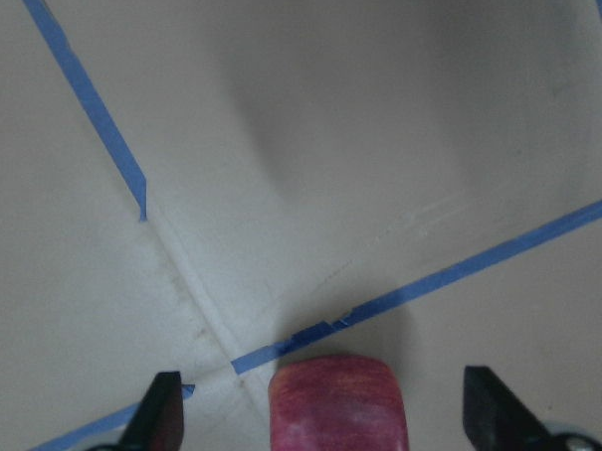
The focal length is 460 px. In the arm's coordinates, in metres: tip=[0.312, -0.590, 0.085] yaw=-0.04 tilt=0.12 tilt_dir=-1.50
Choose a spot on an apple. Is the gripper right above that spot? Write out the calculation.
Apple: pixel (333, 401)
Spot straight below the gripper: (305, 282)
Gap right in the image ≈ 0.010 m
Gap up in the image ≈ -0.042 m
Image right, in the arm's axes = (cos(yaw), sin(yaw)) = (cos(-0.04), sin(-0.04)) = (0.999, -0.040)
Image up, in the arm's axes = (-sin(yaw), cos(yaw)) = (0.040, 0.999)
Move = gap right × image right + gap up × image up = 0.010 × (0.999, -0.040) + (-0.042) × (0.040, 0.999) = (0.008, -0.042) m
Target = tip + move = (0.312, -0.590) + (0.008, -0.042) = (0.320, -0.632) m
Distance to move = √(0.008² + (-0.042)²) = 0.043 m
Lined up (within 0.02 m)? 0.043 ≥ 0.02, so no
